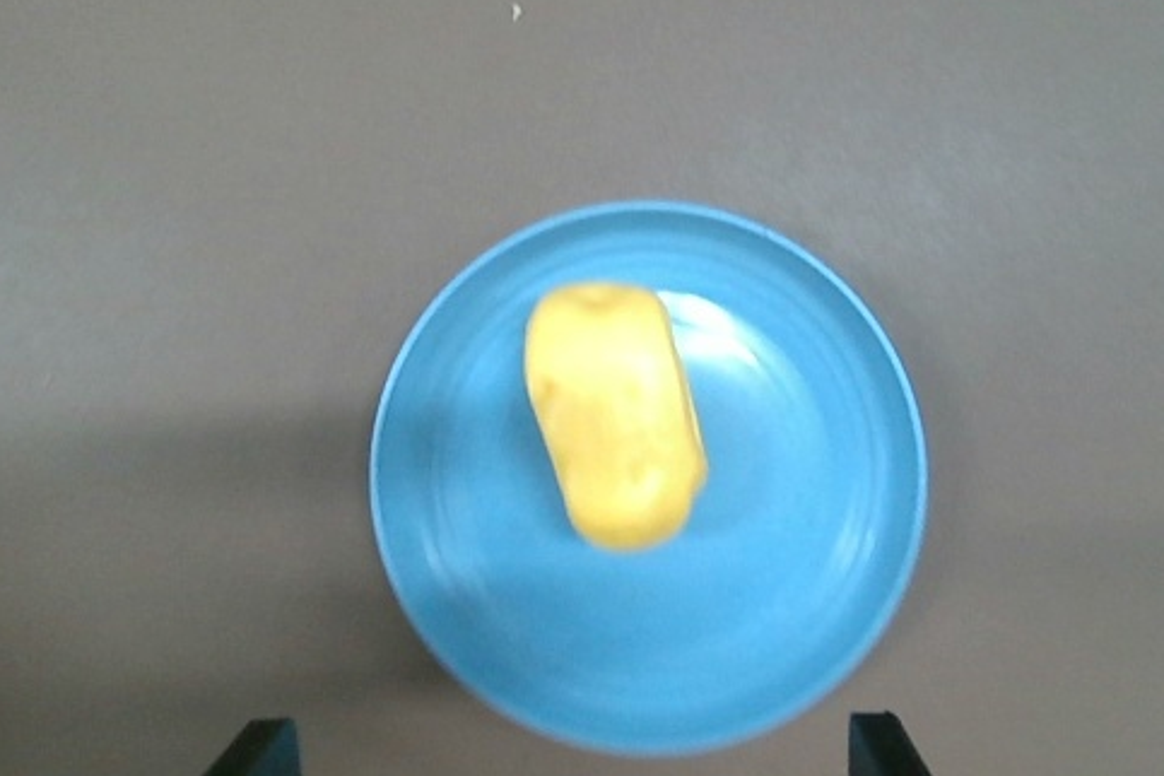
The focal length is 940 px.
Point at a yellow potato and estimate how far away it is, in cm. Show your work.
Location: (608, 381)
Edges: (577, 285), (654, 544)
Size in the image = √((654 − 577)² + (544 − 285)²) = 270 px
True size ≈ 9.0 cm
Depth = focal length × true size ÷ size in the image = 940 × 9.0 ÷ 270 = 31.3 cm
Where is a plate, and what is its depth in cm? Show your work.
Location: (675, 647)
Edges: (372, 477), (926, 477)
Size in the image = 926 − 372 = 554 px
True size ≈ 19.8 cm
Depth = focal length × true size ÷ size in the image = 940 × 19.8 ÷ 554 = 33.6 cm
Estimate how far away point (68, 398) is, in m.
0.360
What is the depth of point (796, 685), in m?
0.341
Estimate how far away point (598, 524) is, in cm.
30.4
